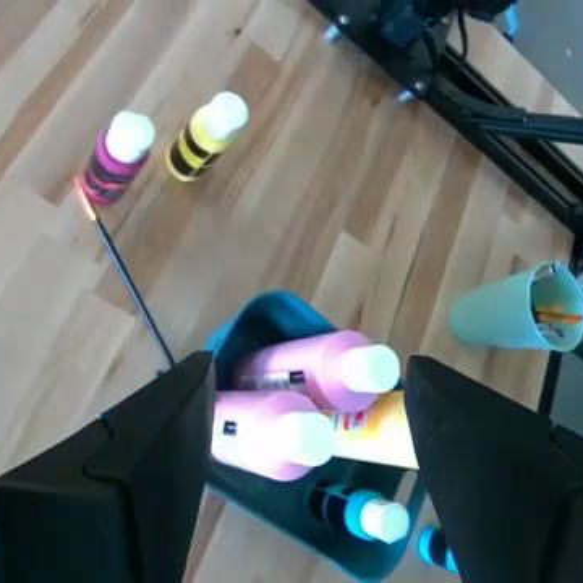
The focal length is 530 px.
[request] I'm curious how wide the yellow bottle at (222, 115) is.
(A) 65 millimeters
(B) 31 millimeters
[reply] B
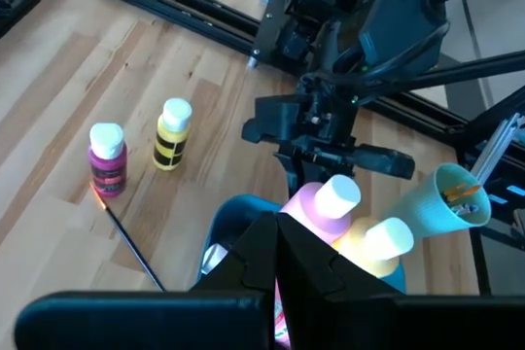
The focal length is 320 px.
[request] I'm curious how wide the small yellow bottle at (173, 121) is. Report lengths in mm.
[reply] 30 millimeters
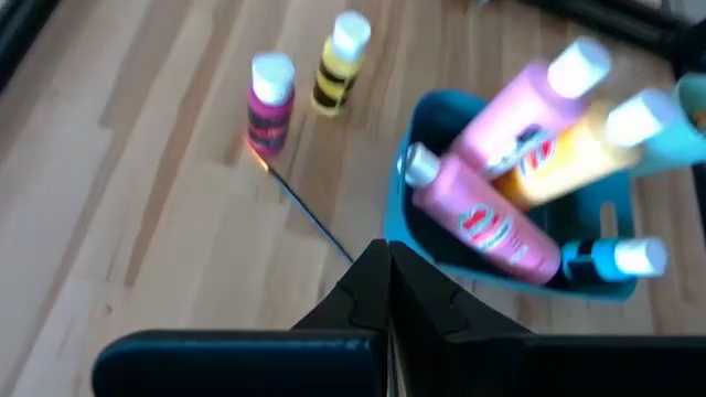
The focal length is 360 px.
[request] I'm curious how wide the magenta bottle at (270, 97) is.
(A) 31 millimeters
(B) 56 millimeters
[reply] A
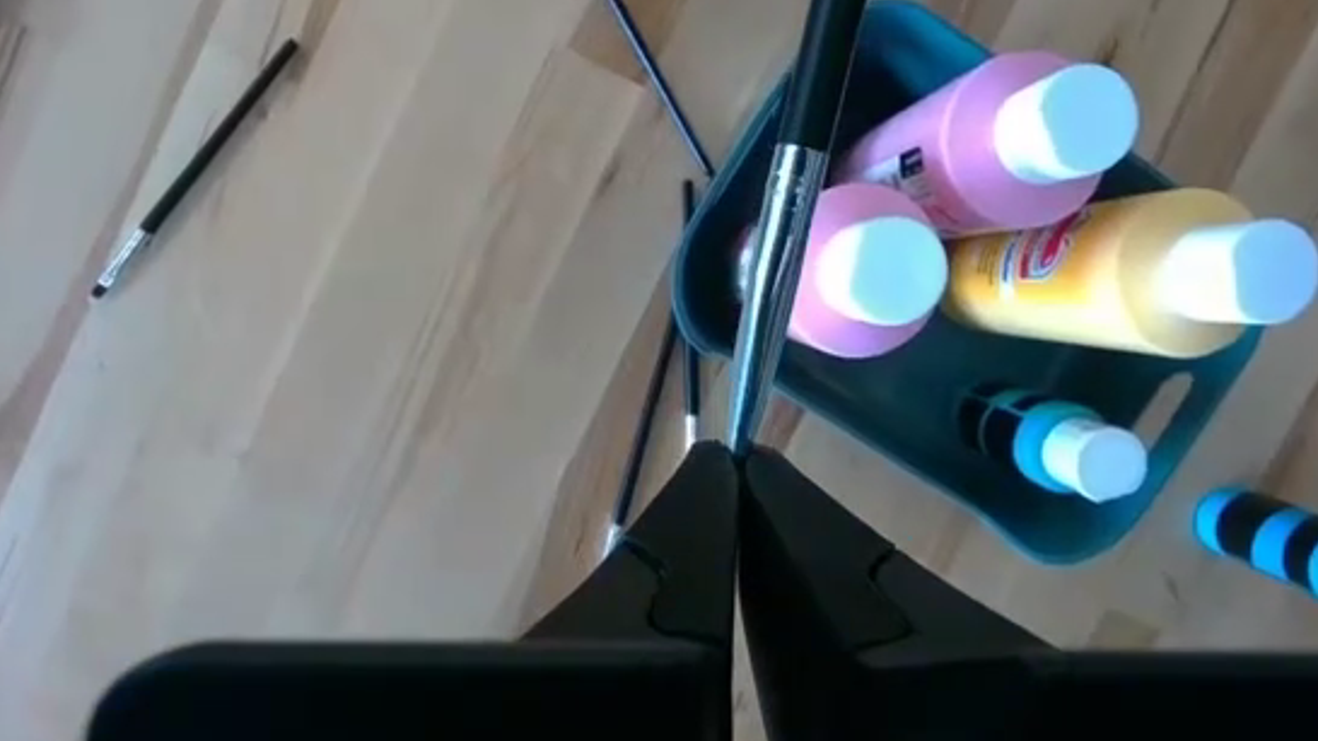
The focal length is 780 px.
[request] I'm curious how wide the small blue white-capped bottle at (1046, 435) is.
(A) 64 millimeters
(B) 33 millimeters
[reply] B
